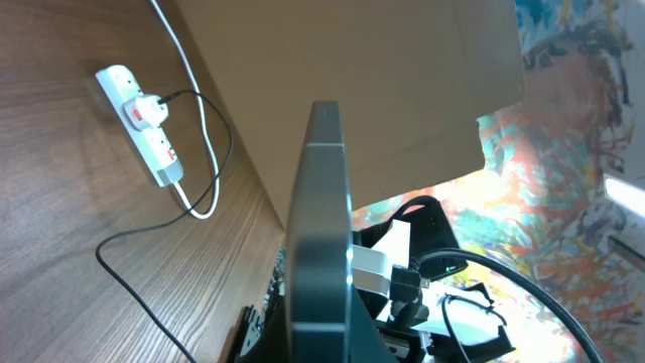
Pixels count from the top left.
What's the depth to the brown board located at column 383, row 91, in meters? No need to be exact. The camera is separated from the brown board located at column 383, row 91 by 0.88 m.
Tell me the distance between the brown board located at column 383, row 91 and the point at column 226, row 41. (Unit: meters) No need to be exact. In the real scene, the brown board located at column 383, row 91 and the point at column 226, row 41 are separated by 0.44 m, point to point.
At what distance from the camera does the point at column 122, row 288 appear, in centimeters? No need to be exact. Along the camera's viewing axis, the point at column 122, row 288 is 43 cm out.
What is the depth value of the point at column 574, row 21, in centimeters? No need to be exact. The depth of the point at column 574, row 21 is 188 cm.
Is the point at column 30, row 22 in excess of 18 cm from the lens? Yes
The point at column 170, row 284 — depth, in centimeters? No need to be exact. Seen from the camera, the point at column 170, row 284 lies at a depth of 51 cm.
